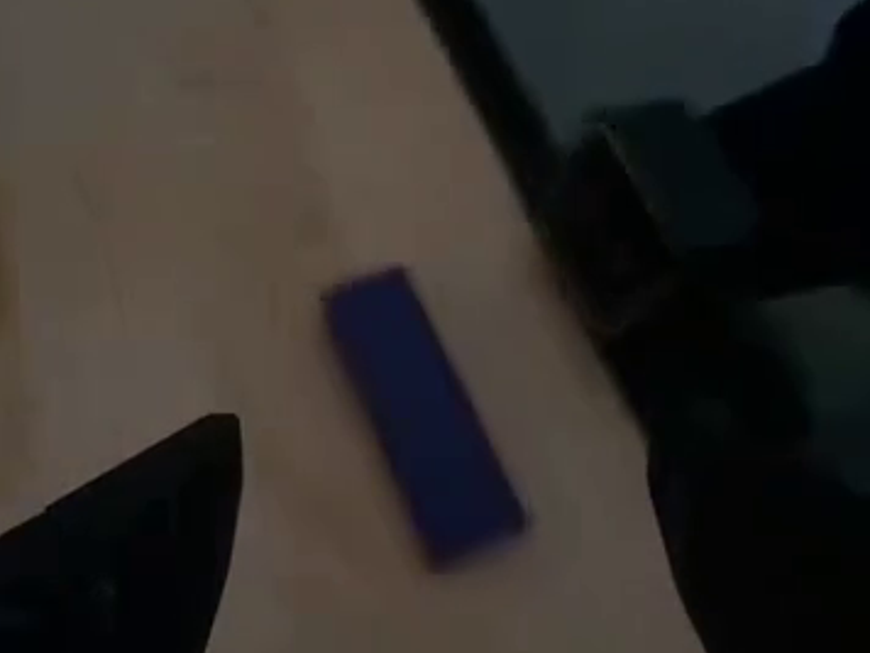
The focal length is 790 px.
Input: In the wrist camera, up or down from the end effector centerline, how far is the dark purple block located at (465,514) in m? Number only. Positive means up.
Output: -0.051
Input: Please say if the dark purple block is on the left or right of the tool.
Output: right
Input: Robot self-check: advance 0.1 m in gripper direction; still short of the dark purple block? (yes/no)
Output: no
